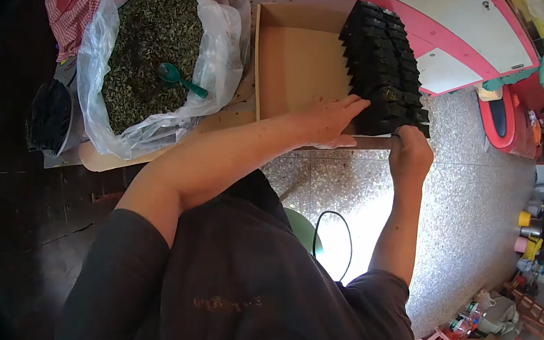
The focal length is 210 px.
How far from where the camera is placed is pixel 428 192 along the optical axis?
3.596 feet

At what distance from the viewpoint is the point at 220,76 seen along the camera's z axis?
0.299 meters

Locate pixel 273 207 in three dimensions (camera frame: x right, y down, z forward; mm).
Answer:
(3, 82, 461)

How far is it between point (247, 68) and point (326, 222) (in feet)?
2.750

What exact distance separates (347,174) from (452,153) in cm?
96.4

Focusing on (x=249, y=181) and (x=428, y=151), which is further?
(x=249, y=181)

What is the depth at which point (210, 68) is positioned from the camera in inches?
12.28

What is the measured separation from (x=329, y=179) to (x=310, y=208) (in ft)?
0.547

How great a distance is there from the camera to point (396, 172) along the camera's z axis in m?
0.285

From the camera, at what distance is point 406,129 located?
267 mm

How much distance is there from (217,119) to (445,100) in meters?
1.618

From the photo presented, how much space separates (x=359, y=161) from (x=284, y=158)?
396 millimetres

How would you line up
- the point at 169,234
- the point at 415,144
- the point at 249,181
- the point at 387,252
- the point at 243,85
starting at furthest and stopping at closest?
the point at 249,181 > the point at 243,85 > the point at 387,252 > the point at 415,144 > the point at 169,234

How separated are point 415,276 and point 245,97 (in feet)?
5.200

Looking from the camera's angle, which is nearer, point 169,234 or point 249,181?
point 169,234

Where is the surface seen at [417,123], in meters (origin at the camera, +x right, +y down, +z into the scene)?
(0.262, -0.087, 0.307)

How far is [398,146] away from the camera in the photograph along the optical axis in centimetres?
28.1

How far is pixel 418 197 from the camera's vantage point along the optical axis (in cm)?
27.2

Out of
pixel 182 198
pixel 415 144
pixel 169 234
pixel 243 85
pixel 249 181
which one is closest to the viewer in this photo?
pixel 169 234

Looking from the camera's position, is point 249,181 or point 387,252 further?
point 249,181

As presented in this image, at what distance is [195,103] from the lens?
30.9 cm

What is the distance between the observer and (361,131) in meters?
0.405

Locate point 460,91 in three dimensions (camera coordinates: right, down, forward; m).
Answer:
(1.489, -0.648, 1.076)
